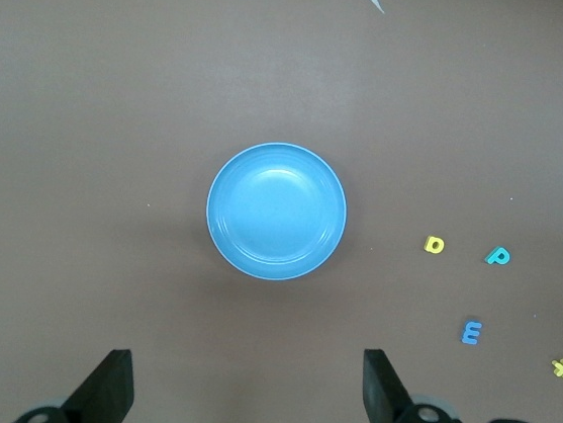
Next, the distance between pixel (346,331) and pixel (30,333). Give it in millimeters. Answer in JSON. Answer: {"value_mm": 492}
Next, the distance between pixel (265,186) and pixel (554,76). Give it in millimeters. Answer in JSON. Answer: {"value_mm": 440}
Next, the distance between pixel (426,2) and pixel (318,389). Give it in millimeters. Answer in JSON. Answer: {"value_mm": 595}
